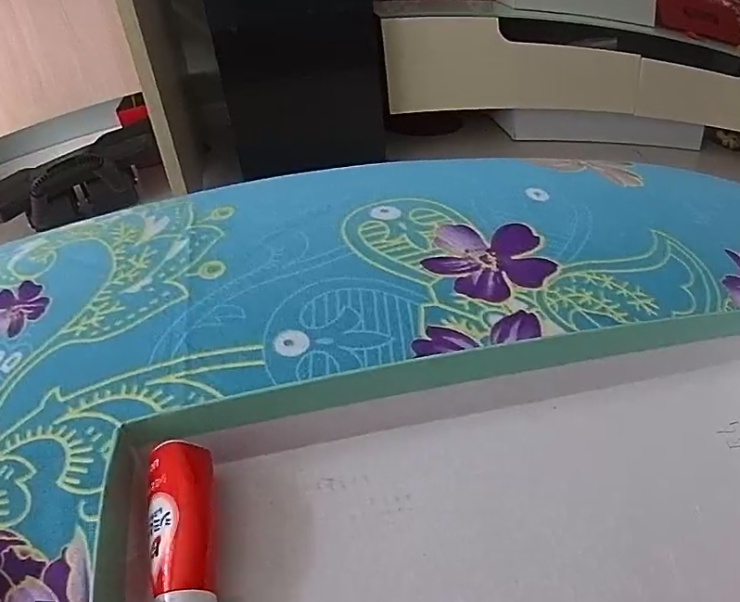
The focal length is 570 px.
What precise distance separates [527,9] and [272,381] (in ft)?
4.191

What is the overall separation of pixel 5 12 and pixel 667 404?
1374mm

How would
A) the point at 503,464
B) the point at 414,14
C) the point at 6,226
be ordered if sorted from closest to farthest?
1. the point at 503,464
2. the point at 414,14
3. the point at 6,226

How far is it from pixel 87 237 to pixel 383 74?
996mm

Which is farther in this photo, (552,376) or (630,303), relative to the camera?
(630,303)

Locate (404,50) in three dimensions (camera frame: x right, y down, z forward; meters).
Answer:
(0.096, -0.539, 1.139)

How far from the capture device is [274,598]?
0.509 ft

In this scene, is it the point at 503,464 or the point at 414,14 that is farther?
the point at 414,14

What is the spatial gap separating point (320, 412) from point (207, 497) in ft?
0.164

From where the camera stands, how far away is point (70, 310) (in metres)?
0.260

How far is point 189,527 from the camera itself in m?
0.151

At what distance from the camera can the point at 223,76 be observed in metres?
1.082

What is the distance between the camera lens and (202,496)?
0.528ft

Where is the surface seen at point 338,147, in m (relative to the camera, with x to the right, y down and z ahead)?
(-0.057, -0.341, 1.228)

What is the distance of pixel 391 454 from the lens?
0.645 ft

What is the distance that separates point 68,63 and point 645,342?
1.317 meters

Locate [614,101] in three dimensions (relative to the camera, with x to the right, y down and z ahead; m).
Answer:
(0.622, -0.528, 1.287)

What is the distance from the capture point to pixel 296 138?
3.930ft

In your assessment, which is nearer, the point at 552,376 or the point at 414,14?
the point at 552,376

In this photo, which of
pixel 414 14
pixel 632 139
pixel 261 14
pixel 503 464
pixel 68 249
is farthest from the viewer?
pixel 632 139

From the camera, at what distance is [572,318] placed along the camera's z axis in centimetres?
25.1

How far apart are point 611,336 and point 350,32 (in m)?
1.040

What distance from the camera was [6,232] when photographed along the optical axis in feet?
3.951
